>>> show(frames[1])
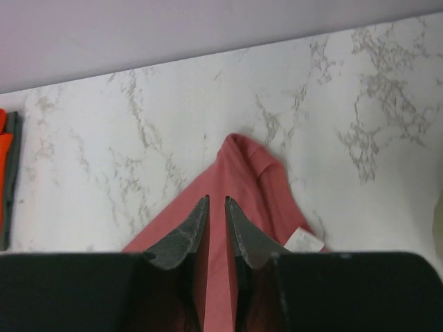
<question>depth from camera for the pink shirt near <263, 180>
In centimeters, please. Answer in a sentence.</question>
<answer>The pink shirt near <263, 180> lies at roughly 25.3cm from the camera.</answer>
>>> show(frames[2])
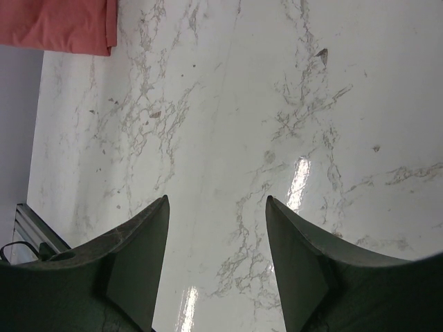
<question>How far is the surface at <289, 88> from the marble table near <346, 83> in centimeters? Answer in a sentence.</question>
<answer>Going straight from the surface at <289, 88> to the marble table near <346, 83> covers 5.4cm.</answer>
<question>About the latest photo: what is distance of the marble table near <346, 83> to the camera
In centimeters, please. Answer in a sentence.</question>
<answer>The marble table near <346, 83> lies at roughly 23.4cm from the camera.</answer>
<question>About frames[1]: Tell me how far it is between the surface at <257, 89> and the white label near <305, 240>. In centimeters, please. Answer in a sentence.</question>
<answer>The distance from the surface at <257, 89> to the white label near <305, 240> is 15.1cm.</answer>
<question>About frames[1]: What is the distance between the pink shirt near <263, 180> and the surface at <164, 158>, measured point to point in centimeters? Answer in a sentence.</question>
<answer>The distance of the pink shirt near <263, 180> from the surface at <164, 158> is about 11.7cm.</answer>
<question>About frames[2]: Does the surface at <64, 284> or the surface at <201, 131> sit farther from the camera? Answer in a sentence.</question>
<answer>Between the surface at <64, 284> and the surface at <201, 131>, the greater distance from the camera belongs to the surface at <201, 131>.</answer>
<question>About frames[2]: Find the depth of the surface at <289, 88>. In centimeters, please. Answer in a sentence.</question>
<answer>Looking through the camera, the surface at <289, 88> is about 26.7cm away.</answer>
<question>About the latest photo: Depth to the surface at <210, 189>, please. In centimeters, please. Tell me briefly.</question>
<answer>From the lens, the surface at <210, 189> is about 32.5cm away.</answer>
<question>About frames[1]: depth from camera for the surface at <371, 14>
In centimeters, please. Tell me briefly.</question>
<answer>The surface at <371, 14> is at a depth of 22.7cm.</answer>
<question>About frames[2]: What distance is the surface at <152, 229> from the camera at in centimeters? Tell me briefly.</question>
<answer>The depth at the surface at <152, 229> is 11.3cm.</answer>
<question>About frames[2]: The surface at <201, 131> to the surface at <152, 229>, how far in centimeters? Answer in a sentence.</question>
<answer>A string stretched from the surface at <201, 131> to the surface at <152, 229> would measure 23.4cm.</answer>
